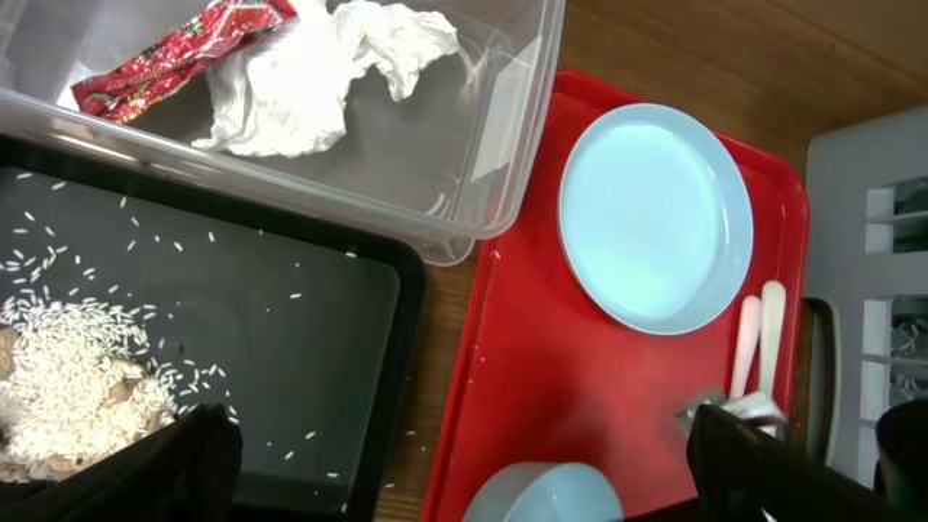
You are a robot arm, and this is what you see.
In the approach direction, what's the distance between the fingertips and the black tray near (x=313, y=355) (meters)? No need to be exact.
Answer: 0.17 m
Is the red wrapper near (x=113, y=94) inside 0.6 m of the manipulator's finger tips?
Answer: Yes
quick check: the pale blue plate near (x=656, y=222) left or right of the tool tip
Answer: Right
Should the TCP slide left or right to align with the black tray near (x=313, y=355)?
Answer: Left
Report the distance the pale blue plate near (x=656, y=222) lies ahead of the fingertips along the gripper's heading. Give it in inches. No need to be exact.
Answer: 12 in
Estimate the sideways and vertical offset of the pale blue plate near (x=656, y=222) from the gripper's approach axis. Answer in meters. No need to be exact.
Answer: Right 0.16 m, down 0.07 m
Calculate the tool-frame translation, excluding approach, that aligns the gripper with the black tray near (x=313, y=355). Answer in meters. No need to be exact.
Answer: Left 0.10 m, down 0.12 m
